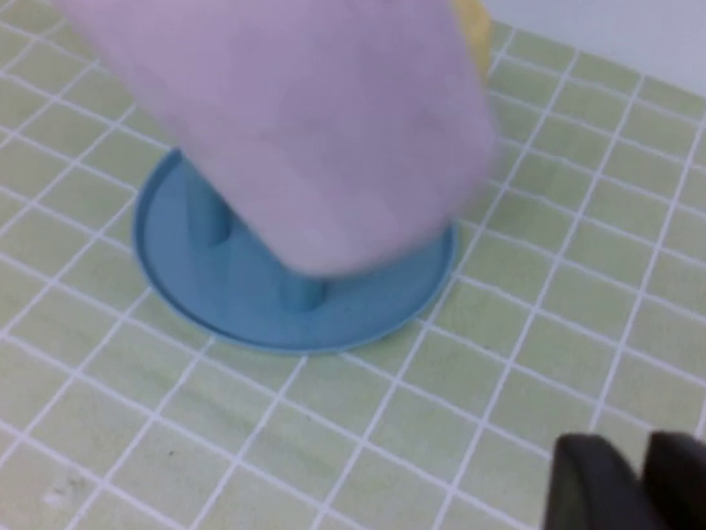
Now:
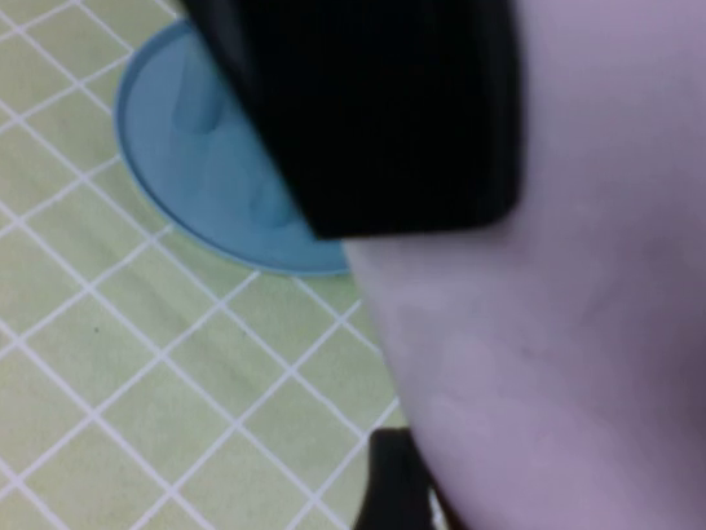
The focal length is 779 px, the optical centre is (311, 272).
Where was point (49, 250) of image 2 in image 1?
[110, 391]
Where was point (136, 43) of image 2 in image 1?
[138, 183]
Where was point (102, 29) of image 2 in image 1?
[106, 179]
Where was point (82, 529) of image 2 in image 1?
out of view
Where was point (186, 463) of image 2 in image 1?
out of view
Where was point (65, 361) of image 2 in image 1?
[150, 491]
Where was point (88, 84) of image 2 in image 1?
[106, 232]
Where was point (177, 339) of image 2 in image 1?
[247, 441]
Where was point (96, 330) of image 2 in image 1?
[170, 454]
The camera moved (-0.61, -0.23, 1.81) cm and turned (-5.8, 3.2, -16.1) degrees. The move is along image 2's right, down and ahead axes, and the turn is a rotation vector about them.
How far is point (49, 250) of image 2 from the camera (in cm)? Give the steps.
Match in image 1: (110, 391)
Lens distortion: small
Without the rotation = (110, 391) rotated by (5.8, -3.2, 16.1) degrees = (50, 247)
Shift in y = 247 - 250 = -3 px, too small to triangulate
Depth ≈ 40.5 cm
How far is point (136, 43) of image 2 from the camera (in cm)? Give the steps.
Match in image 1: (138, 183)
Lens distortion: small
Without the rotation = (138, 183) rotated by (5.8, -3.2, 16.1) degrees = (132, 49)
Shift in y = 49 - 43 = 6 px, too small to triangulate
Depth ≈ 49.2 cm
